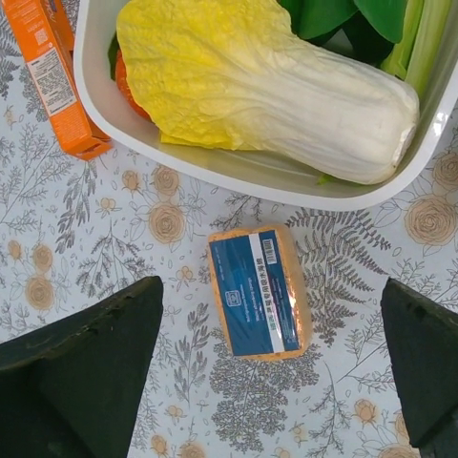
Along the horizontal axis, does the gripper sit right of the yellow-leafed cabbage?
1) Yes 2) No
Answer: 1
Should the gripper move to the right or to the left in order to pull away from the orange carton located at <38, 18>?
1) right 2) left
Answer: 1
After a forward step of 40 cm, would the gripper's fingertips sit short of the yellow-leafed cabbage?
1) Yes 2) No
Answer: 2
Determine whether a 60 cm forward translation of the gripper moves the fingertips beyond the point level with the orange carton located at <38, 18>.
1) No 2) Yes
Answer: 2
Assuming the yellow-leafed cabbage stays put, should the orange carton located at <38, 18> be carried down or up in the picture to reach it?
1) down 2) up
Answer: 1
